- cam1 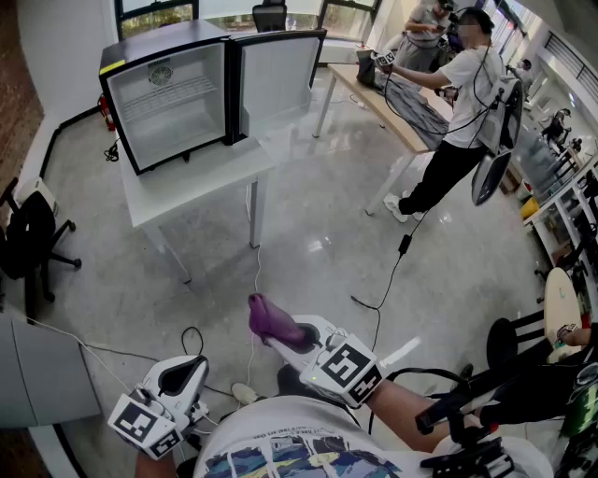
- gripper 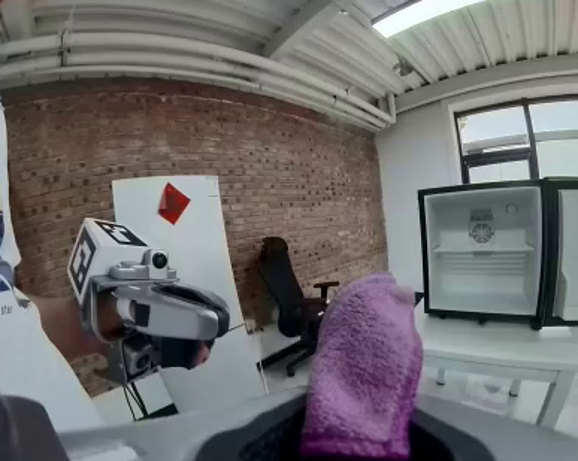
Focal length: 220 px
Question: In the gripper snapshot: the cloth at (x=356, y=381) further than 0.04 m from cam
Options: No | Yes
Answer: Yes

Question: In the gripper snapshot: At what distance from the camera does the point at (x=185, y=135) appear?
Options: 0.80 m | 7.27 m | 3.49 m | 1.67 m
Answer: 1.67 m

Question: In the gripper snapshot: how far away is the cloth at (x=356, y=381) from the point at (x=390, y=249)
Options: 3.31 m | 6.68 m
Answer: 3.31 m

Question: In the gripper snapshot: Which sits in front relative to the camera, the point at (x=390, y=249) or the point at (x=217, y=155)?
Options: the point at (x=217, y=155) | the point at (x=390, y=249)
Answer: the point at (x=217, y=155)

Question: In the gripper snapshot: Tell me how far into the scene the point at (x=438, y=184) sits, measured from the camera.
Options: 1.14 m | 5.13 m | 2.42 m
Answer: 2.42 m

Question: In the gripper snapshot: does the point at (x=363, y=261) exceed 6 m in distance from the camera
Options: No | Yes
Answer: No

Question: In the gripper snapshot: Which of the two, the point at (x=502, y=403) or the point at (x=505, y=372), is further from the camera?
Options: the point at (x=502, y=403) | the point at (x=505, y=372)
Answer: the point at (x=502, y=403)

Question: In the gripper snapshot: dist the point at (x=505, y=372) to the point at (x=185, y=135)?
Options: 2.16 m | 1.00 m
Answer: 2.16 m

